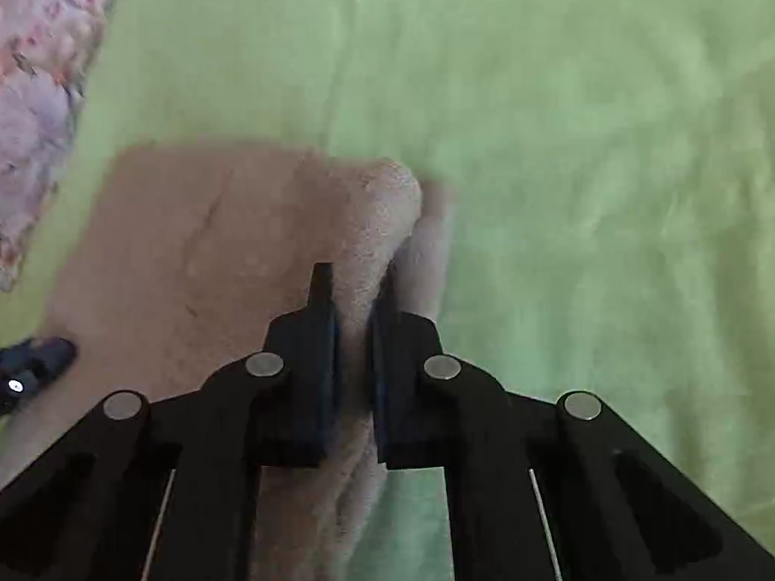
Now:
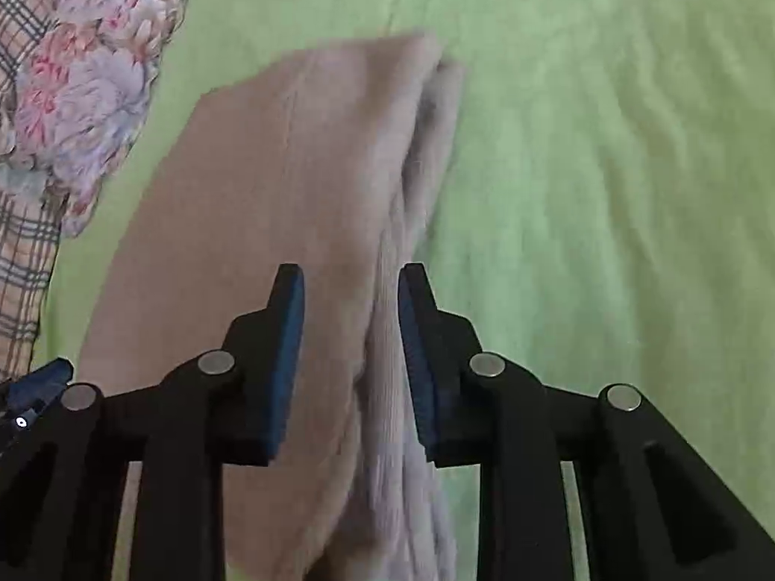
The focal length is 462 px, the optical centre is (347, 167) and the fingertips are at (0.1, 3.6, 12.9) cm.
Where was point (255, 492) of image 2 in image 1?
out of view
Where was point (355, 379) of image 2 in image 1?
out of view
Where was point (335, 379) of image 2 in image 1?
out of view
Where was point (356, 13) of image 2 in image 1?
[303, 42]
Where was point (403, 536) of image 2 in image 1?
out of view
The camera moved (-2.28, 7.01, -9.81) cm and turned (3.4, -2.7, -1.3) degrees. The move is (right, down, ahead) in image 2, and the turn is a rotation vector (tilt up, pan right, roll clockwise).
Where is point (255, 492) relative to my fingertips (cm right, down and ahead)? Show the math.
Same point in image 1: out of view, so can't triangulate
Estimated depth ≈ 12.4 cm
Right of the camera ≈ -3.1 cm
Down from the camera ≈ 10.8 cm
From the fingertips = (right, down, depth) - fingertips = (-3.1, 10.8, 12.4) - (0.1, 3.6, 12.9) = (-3.2, 7.2, -0.5) cm
Between the fingers? no
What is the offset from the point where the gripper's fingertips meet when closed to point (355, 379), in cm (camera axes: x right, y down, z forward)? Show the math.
Same point in image 1: out of view, so can't triangulate
Estimated depth ≈ 13.8 cm
Right of the camera ≈ 0.2 cm
Down from the camera ≈ 6.8 cm
From the fingertips = (right, down, depth) - fingertips = (0.2, 6.8, 13.8) - (0.1, 3.6, 12.9) = (0.1, 3.2, 0.9) cm
Between the fingers? no
